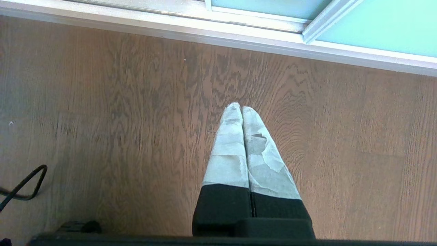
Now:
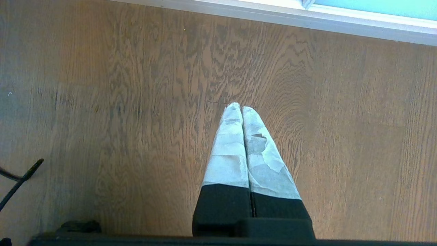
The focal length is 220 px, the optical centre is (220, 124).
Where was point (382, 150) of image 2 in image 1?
[382, 179]
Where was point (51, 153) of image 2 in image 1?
[51, 182]
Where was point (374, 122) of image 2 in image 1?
[373, 152]
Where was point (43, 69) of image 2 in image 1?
[44, 98]
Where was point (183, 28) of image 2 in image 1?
[184, 59]
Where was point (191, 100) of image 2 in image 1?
[191, 130]
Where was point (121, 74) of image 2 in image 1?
[121, 104]
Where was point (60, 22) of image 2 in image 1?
[61, 52]
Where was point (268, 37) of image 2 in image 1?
[269, 68]
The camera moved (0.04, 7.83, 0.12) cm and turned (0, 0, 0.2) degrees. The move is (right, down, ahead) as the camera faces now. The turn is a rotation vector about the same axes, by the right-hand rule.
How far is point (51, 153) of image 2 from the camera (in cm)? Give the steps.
Match in image 1: (51, 182)
Lens distortion: small
Corrected for the turn = (51, 182) rotated by (0, 0, -0.2) degrees = (51, 183)
Shift in y = 183 - 153 = 30 px
Pixels from centre = 183 - 124 = 59 px
Depth = (focal length * move down - pixels from centre * move ahead) / shift = (220 * 7.83 - 59 * 0.12) / 30 = (1722.6 - 7.08) / 30 = 1715.52 / 30 = 57.2 cm
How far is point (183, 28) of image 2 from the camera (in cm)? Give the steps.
Match in image 1: (184, 59)
Lens distortion: small
Corrected for the turn = (184, 59) rotated by (0, 0, -0.2) degrees = (184, 59)
Shift in y = 59 - 28 = 31 px
Pixels from centre = 59 - 124 = -65 px
Depth = (focal length * move down - pixels from centre * move ahead) / shift = (220 * 7.83 - (-65) * 0.12) / 31 = (1722.6 - (-7.8)) / 31 = 1730.4 / 31 = 55.8 cm
